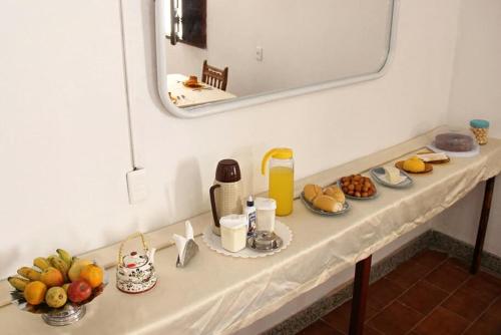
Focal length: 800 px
1. I'd like to know the width of the fruit bowl @ (58, 288). (in m) A rough figure will do. Digits only.
0.3
2. Next: overall length of the plate of bread @ (325, 200). (in m) A rough figure will do. Digits only.
0.2
3. Compute the real length of the brown thermos @ (225, 192). (in m) A rough figure will do. Digits only.
0.3
4. I need the length of the white plate @ (247, 251). (in m) A rough figure will do. Digits only.
0.3
5. The fruit bowl @ (58, 288) or the brown thermos @ (225, 192): which one is nearer the camera?
fruit bowl
